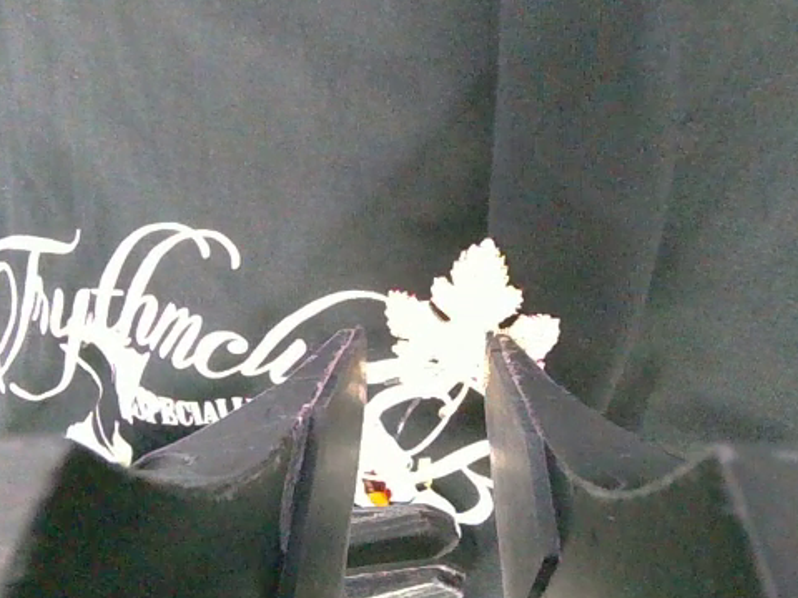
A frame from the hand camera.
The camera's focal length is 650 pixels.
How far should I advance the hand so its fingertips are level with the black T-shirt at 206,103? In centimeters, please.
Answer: 6.3 centimeters
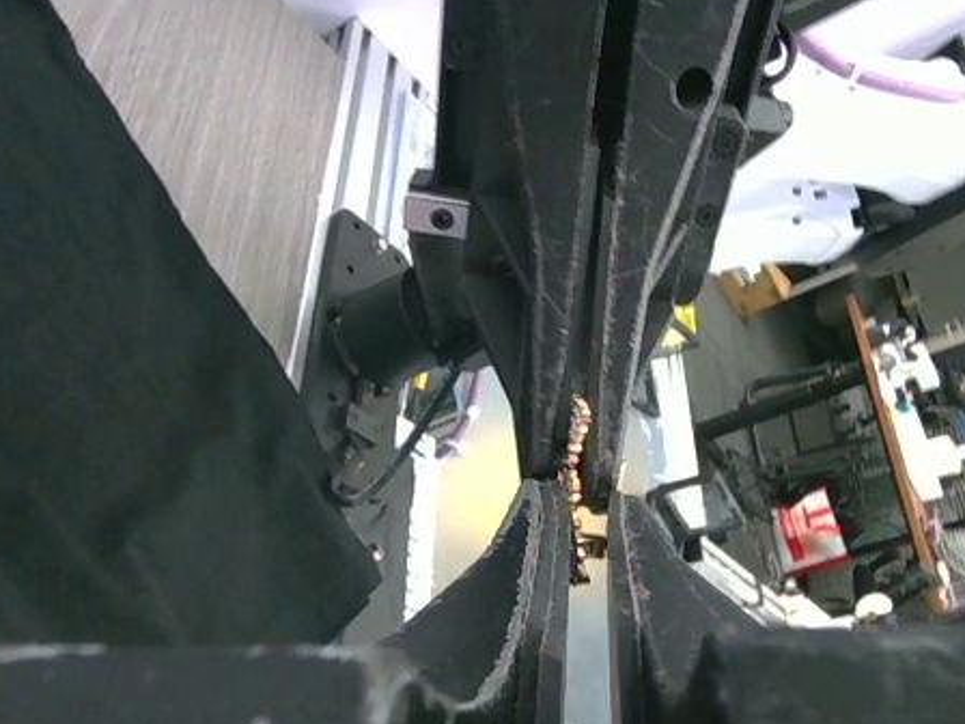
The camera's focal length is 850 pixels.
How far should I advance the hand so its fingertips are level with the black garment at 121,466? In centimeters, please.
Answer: 13.2 centimeters
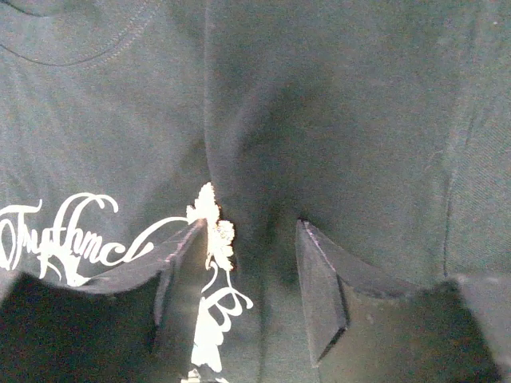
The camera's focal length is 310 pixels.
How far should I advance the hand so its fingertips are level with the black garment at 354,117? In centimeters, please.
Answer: 2.3 centimeters
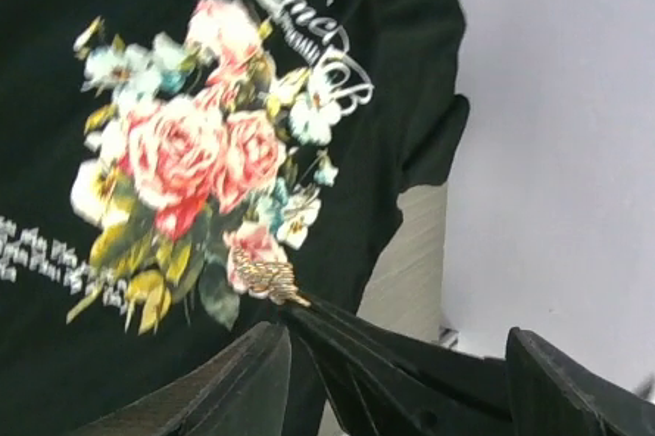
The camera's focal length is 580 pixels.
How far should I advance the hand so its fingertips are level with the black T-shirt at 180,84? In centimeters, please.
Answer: 21.5 centimeters
